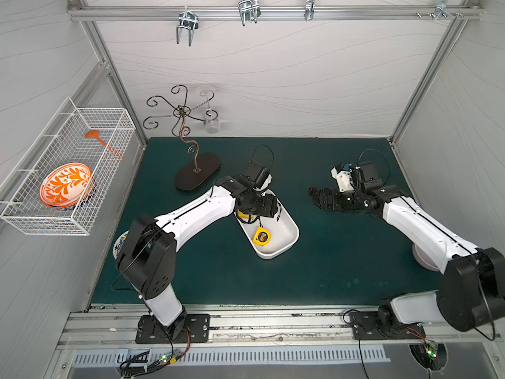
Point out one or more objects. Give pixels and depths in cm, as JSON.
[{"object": "orange spatula", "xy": [91, 134], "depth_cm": 79.2}, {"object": "bundle of wires", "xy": [171, 356], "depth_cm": 68.7}, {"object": "metal hook", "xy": [188, 20], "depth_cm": 79.6}, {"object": "metal hook", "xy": [249, 9], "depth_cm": 78.2}, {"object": "aluminium top rail", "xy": [77, 12], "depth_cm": 78.0}, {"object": "copper wire stand", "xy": [206, 165], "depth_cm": 108.8}]
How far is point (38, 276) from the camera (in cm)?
66.4
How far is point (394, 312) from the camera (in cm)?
64.5
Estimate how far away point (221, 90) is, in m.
1.076
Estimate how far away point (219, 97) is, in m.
1.099
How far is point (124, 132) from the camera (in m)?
0.763
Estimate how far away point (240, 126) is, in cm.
118.9
